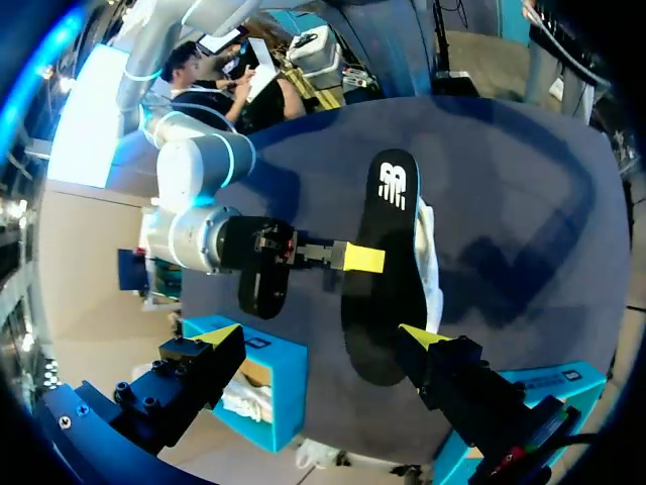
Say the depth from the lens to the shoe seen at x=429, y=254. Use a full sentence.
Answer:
In camera coordinates, the shoe seen at x=429, y=254 has a depth of 30.4 cm.
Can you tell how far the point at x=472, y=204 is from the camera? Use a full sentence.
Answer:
The range from the camera to the point at x=472, y=204 is 34.5 cm.
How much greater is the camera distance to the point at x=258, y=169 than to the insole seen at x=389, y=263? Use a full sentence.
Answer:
The point at x=258, y=169 is more remote from the camera than the insole seen at x=389, y=263 by 42.3 cm.
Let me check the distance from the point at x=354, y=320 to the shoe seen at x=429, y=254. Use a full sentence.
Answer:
The vector from the point at x=354, y=320 to the shoe seen at x=429, y=254 has a length of 17.9 cm.
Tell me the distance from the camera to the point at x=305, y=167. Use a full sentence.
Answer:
The point at x=305, y=167 lies at roughly 53.9 cm from the camera.
